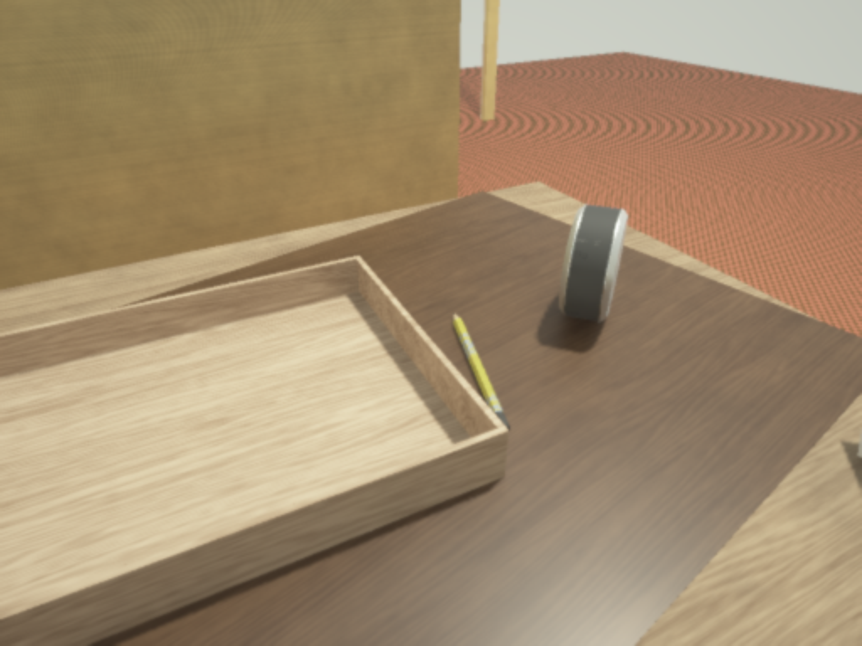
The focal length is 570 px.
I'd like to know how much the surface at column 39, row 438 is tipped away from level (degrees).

0 deg.

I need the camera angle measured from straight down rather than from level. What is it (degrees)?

57 deg.

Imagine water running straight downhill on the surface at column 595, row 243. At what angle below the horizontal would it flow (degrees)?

44 deg.

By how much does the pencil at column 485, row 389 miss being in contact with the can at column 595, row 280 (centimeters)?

7.1 cm.

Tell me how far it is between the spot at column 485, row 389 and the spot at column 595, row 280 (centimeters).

11.0 cm.

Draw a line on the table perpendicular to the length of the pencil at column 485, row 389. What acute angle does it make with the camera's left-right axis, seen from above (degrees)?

11 deg.

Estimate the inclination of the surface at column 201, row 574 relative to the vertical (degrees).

0 deg.

